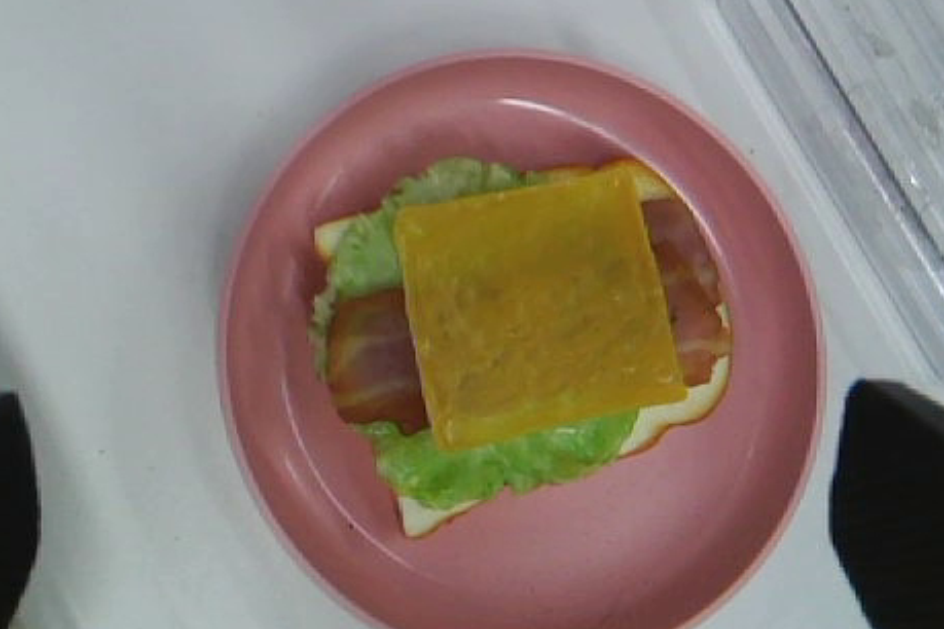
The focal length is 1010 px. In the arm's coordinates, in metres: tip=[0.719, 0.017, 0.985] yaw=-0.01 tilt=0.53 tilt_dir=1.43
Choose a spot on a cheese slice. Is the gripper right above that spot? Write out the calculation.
Cheese slice: pixel (535, 303)
Going straight down, the gripper lands at: (365, 394)
Offset right in the picture ≈ 0.056 m
Offset up in the picture ≈ 0.031 m
Picture right, in the arm's axes = (cos(yaw), sin(yaw)) = (cos(-0.01), sin(-0.01)) = (1.000, -0.010)
Picture up, in the arm's axes = (-sin(yaw), cos(yaw)) = (0.010, 1.000)
Move = offset right × picture right + offset up × picture up = 0.056 × (1.000, -0.010) + 0.031 × (0.010, 1.000) = (0.056, 0.030) m
Goal = tip + move = (0.719, 0.017) + (0.056, 0.030) = (0.775, 0.047) m
Length of the move = √(0.056² + 0.030²) = 0.064 m
Lined up (within 0.02 m)? 0.064 ≥ 0.02, so no
